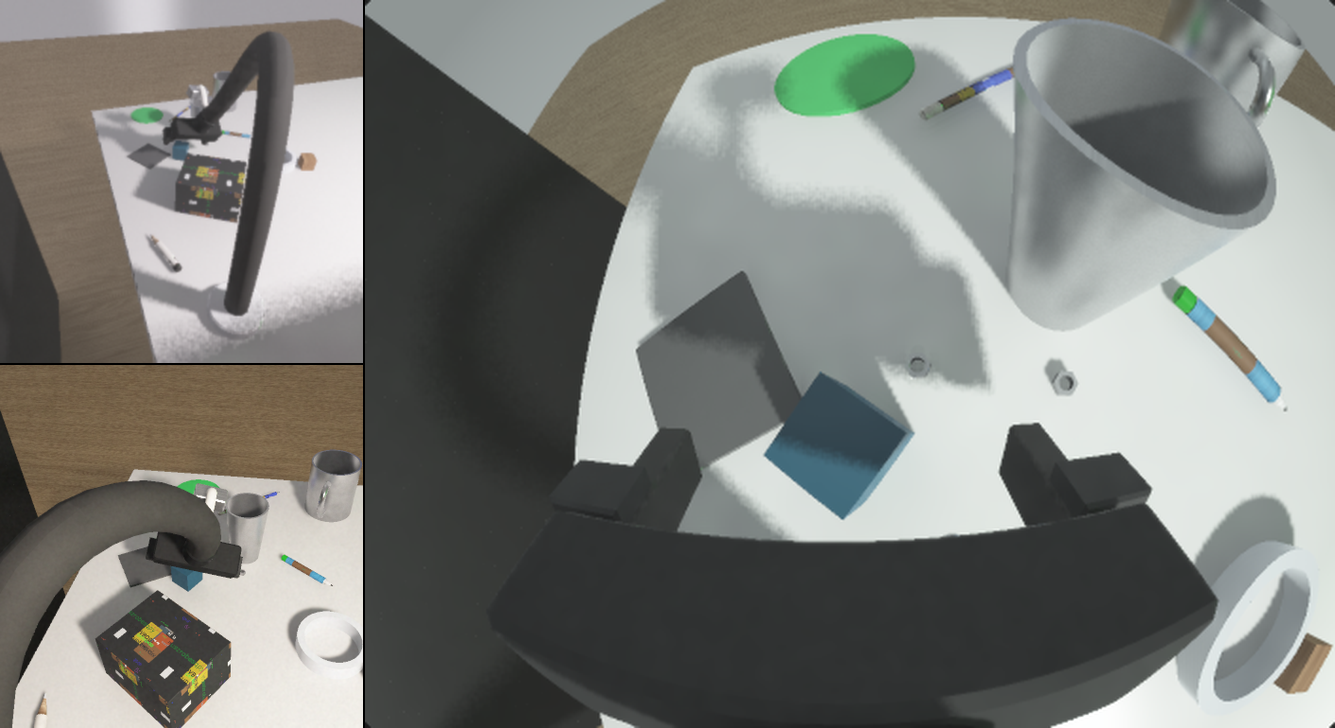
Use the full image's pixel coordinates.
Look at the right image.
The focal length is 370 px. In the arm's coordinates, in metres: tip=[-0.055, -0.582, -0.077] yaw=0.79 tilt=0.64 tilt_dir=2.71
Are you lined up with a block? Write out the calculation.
Block: at (837, 446)
Going straight down, the gripper lands at: (857, 453)
Offset right in the image ≈ -0.006 m
Offset up in the image ≈ 0.003 m
Image right, in the arm's axes = (cos(yaw), sin(yaw)) = (cos(0.79), sin(0.79)) = (0.704, 0.710)
Image up, in the arm's axes = (-sin(yaw), cos(yaw)) = (-0.710, 0.704)
Move = offset right · image right + offset up · image up = -0.006 · (0.704, 0.710) + 0.003 · (-0.710, 0.704) = (-0.006, -0.002) m
New position = tip + move = (-0.055, -0.582) + (-0.006, -0.002) = (-0.061, -0.584) m
Distance to move = √((-0.006)² + (-0.002)²) = 0.006 m
Lined up (within 0.02 m)? 0.006 < 0.02, so yes
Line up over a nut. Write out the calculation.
Nut: at (917, 357)
Going straight down, the gripper lands at: (857, 453)
Offset right in the image ≈ 0.019 m
Offset up in the image ≈ 0.037 m
Image right, in the arm's axes = (cos(yaw), sin(yaw)) = (cos(0.79), sin(0.79)) = (0.704, 0.710)
Image up, in the arm's axes = (-sin(yaw), cos(yaw)) = (-0.710, 0.704)
Move = offset right · image right + offset up · image up = 0.019 · (0.704, 0.710) + 0.037 · (-0.710, 0.704) = (-0.013, 0.040) m
New position = tip + move = (-0.055, -0.582) + (-0.013, 0.040) = (-0.068, -0.542) m
Distance to move = √((-0.013)² + 0.040²) = 0.042 m
Lined up already (within 0.02 m)? 0.042 ≥ 0.02, so no
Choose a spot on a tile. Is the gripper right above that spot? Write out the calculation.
Tile: at (718, 372)
Going straight down, the gripper lands at: (857, 453)
Offset right in the image ≈ -0.075 m
Offset up in the image ≈ 0.036 m
Image right, in the arm's axes = (cos(yaw), sin(yaw)) = (cos(0.79), sin(0.79)) = (0.704, 0.710)
Image up, in the arm's axes = (-sin(yaw), cos(yaw)) = (-0.710, 0.704)
Move = offset right · image right + offset up · image up = -0.075 · (0.704, 0.710) + 0.036 · (-0.710, 0.704) = (-0.078, -0.028) m
New position = tip + move = (-0.055, -0.582) + (-0.078, -0.028) = (-0.133, -0.610) m
Distance to move = √((-0.078)² + (-0.028)²) = 0.083 m
Lined up (within 0.02 m)? 0.083 ≥ 0.02, so no
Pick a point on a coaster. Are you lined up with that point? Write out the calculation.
Coaster: at (845, 74)
Going straight down, the gripper lands at: (857, 453)
Offset right in the image ≈ -0.011 m
Offset up in the image ≈ 0.233 m
Image right, in the arm's axes = (cos(yaw), sin(yaw)) = (cos(0.79), sin(0.79)) = (0.704, 0.710)
Image up, in the arm's axes = (-sin(yaw), cos(yaw)) = (-0.710, 0.704)
Move = offset right · image right + offset up · image up = -0.011 · (0.704, 0.710) + 0.233 · (-0.710, 0.704) = (-0.173, 0.156) m
New position = tip + move = (-0.055, -0.582) + (-0.173, 0.156) = (-0.228, -0.426) m
Distance to move = √((-0.173)² + 0.156²) = 0.233 m
Lined up (within 0.02 m)? 0.233 ≥ 0.02, so no
